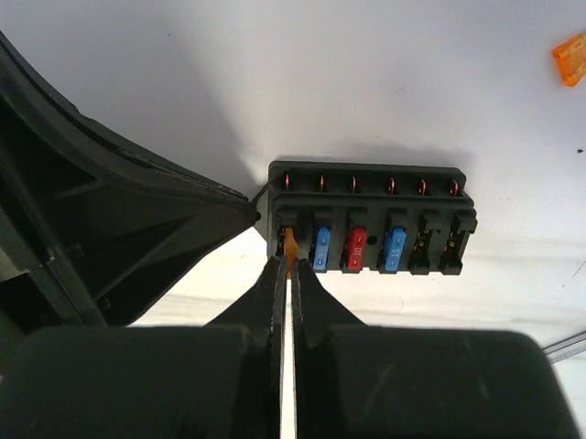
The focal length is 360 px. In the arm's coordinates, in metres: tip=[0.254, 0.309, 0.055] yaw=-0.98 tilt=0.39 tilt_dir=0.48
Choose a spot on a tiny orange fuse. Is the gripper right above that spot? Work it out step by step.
Tiny orange fuse: at (570, 52)
Where the gripper would land: (281, 247)
Offset right in the picture ≈ 0.128 m
Offset up in the picture ≈ 0.076 m
Picture right, in the arm's axes = (cos(yaw), sin(yaw)) = (cos(-0.98), sin(-0.98)) = (0.557, -0.830)
Picture up, in the arm's axes = (-sin(yaw), cos(yaw)) = (0.830, 0.557)
Move = offset right × picture right + offset up × picture up = 0.128 × (0.557, -0.830) + 0.076 × (0.830, 0.557) = (0.134, -0.064) m
Goal = tip + move = (0.254, 0.309) + (0.134, -0.064) = (0.388, 0.245) m
Distance to move = √(0.134² + (-0.064)²) = 0.148 m
Lined up (within 0.02 m)? 0.148 ≥ 0.02, so no
